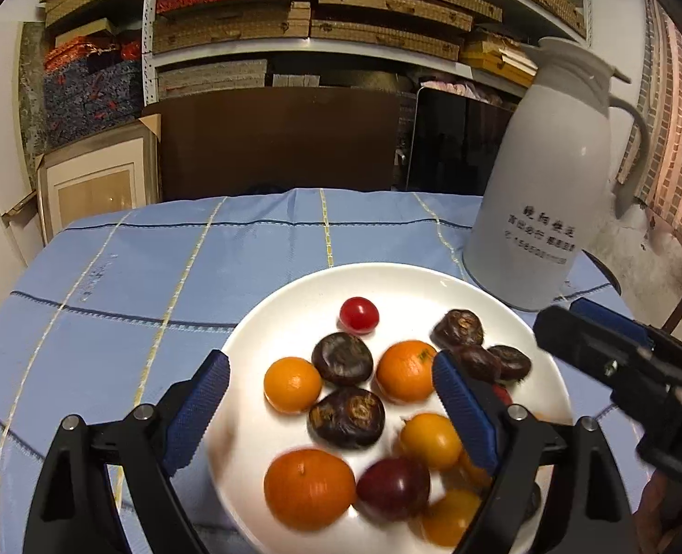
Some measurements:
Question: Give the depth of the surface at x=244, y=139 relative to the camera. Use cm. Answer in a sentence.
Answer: Measured from the camera, the surface at x=244, y=139 is 83.8 centimeters away.

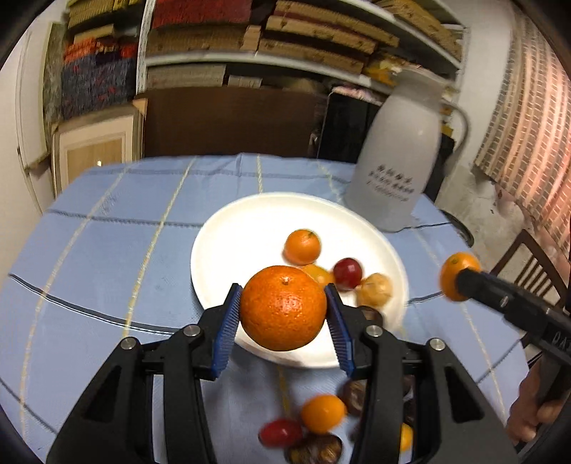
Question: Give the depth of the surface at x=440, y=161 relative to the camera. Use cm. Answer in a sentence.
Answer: Measured from the camera, the surface at x=440, y=161 is 113.2 centimeters away.

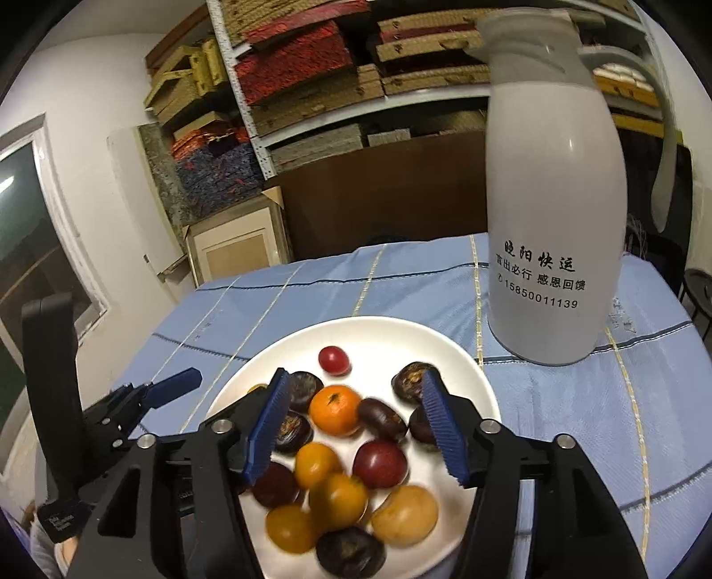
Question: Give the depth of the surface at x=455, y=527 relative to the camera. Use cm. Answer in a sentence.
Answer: Measured from the camera, the surface at x=455, y=527 is 11.5 centimeters away.

